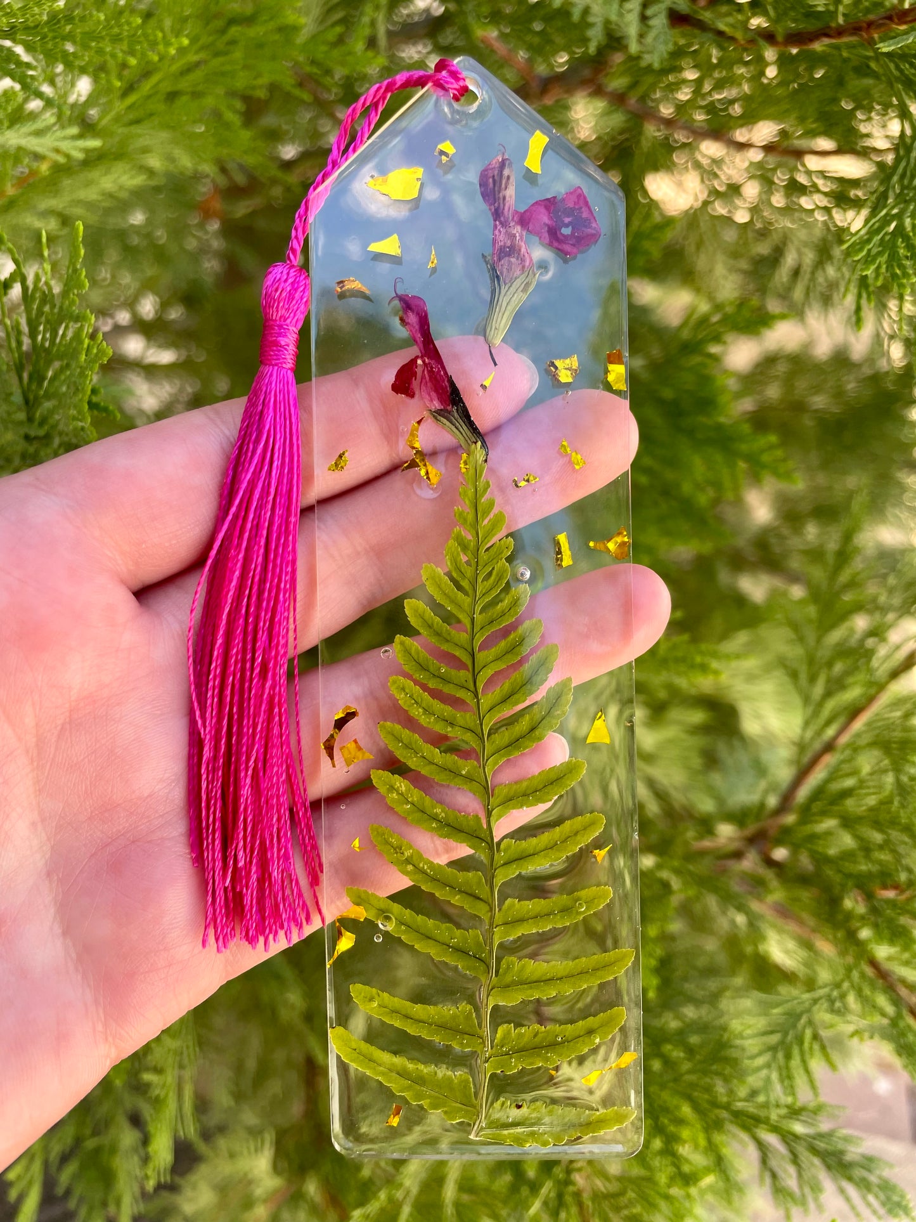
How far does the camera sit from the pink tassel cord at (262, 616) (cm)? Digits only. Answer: 15.7
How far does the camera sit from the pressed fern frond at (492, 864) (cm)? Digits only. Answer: 15.4
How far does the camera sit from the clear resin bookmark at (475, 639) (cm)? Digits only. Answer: 15.4
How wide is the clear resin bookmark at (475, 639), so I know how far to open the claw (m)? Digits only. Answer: 0.042
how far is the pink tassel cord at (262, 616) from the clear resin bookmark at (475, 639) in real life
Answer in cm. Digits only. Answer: 2.9
